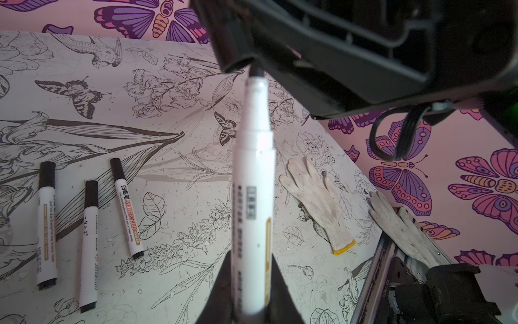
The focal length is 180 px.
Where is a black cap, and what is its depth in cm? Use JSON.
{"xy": [47, 166], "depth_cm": 22.8}
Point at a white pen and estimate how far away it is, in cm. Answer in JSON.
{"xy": [254, 150], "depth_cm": 5.3}
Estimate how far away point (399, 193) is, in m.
0.574
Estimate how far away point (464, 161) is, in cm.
45.5
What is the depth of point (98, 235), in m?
0.226
